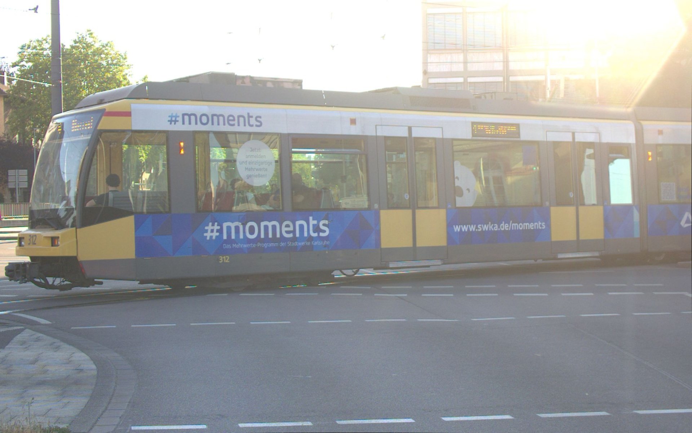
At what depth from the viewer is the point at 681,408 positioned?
902 cm

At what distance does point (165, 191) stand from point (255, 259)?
74.5 inches

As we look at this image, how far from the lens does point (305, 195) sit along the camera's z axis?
2036 centimetres

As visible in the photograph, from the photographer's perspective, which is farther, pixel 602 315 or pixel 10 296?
pixel 10 296

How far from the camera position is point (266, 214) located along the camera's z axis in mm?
19613

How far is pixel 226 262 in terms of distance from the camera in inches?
753

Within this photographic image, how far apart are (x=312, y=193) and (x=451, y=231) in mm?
3112

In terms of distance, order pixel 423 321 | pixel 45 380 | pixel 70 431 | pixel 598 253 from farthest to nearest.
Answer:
pixel 598 253 → pixel 423 321 → pixel 45 380 → pixel 70 431

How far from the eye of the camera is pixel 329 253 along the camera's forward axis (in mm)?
20360

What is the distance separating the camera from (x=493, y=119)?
74.8 feet

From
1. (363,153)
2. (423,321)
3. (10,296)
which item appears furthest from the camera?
(363,153)

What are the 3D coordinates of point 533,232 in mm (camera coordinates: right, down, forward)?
(3577, 377, 23249)

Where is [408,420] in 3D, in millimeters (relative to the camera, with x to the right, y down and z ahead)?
(446, 1422, 8510)

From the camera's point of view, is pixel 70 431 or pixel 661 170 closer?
pixel 70 431

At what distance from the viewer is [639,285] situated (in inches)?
794

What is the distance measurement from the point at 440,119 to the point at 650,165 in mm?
5812

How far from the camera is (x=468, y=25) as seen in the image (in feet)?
180

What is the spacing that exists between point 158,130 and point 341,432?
11306 millimetres

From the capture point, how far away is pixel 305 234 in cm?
2005

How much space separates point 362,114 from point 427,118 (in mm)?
1448

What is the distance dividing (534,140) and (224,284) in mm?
7198

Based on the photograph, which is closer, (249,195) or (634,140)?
(249,195)

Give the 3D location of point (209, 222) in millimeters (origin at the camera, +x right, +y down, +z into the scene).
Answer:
(-2060, 160, 18988)
